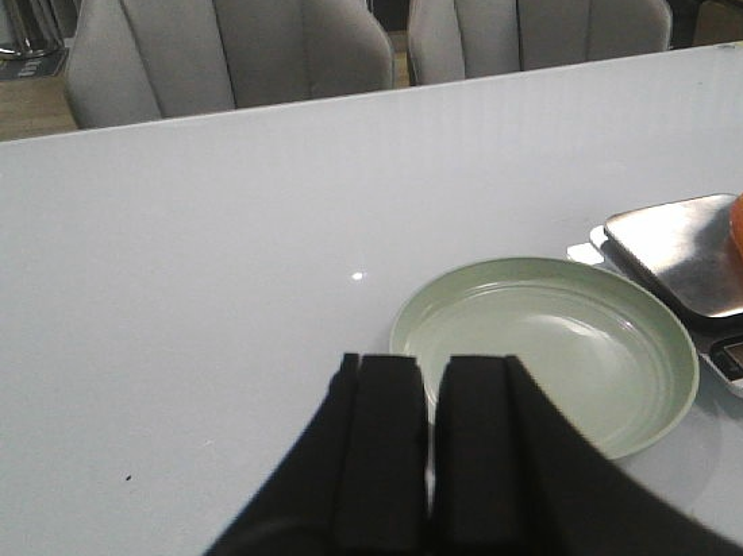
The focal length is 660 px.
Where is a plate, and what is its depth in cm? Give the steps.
Position in the image: (608, 352)
Endpoints: (399, 315), (697, 384)
Size in the image = √((697 − 399)² + (384 − 315)²) = 306 px
True size ≈ 19.7 cm
Depth = focal length × true size / size in the image = 660 × 19.7 / 306 = 42.5 cm
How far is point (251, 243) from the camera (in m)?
0.605
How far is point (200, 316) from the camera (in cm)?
51.6
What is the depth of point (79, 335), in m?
0.502
